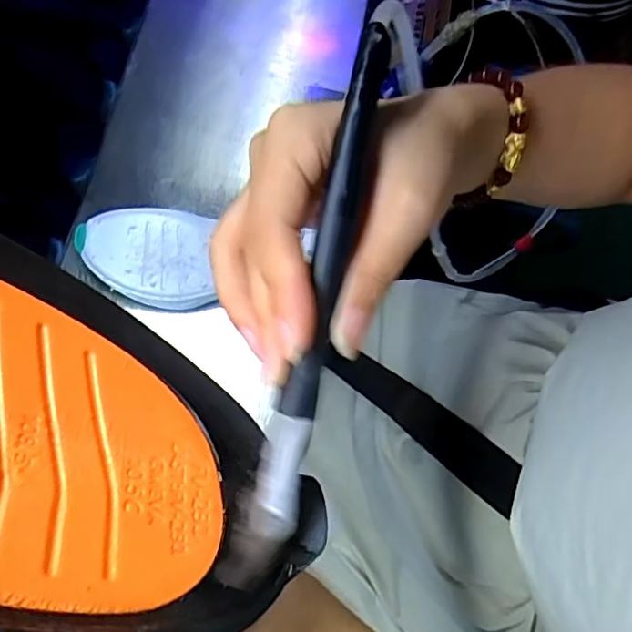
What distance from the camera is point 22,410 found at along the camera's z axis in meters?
0.167

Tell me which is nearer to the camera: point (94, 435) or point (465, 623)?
point (94, 435)

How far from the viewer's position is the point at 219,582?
17.2 cm

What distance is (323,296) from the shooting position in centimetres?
18.1

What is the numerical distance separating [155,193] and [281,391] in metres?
0.420

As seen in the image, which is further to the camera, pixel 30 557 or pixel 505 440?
pixel 505 440

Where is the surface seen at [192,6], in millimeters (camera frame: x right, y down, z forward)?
(-127, -318, 580)

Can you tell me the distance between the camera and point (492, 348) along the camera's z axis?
396mm

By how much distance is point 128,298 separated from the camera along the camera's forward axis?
505mm

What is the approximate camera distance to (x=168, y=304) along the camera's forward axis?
50.8 cm

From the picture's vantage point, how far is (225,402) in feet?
0.713

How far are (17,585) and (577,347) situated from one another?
0.271 meters

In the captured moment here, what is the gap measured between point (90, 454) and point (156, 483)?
0.075ft

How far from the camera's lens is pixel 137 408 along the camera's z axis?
195 millimetres

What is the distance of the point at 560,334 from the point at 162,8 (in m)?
0.497

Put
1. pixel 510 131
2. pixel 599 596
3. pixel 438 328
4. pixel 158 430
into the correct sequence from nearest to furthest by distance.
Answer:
pixel 158 430 → pixel 599 596 → pixel 510 131 → pixel 438 328

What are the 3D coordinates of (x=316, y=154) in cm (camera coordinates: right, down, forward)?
(0.0, -5.0, 17.6)

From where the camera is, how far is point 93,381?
19.1cm

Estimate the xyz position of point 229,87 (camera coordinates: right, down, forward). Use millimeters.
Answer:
(-88, -231, 573)

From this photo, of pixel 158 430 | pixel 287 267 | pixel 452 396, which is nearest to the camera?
pixel 287 267

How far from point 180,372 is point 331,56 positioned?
19.03 inches

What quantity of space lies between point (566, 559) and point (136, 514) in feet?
0.606

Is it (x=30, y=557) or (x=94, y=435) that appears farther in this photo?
(x=94, y=435)
